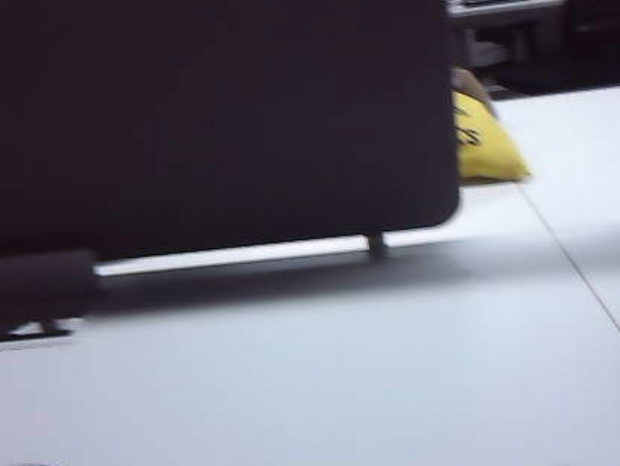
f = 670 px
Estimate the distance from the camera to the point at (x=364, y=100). Roughly 703 mm.
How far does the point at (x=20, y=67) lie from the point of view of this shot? Roughly 711 mm from the viewpoint.
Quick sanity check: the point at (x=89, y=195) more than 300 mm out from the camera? yes
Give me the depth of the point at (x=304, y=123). The point at (x=304, y=123) sits about 717 mm away.
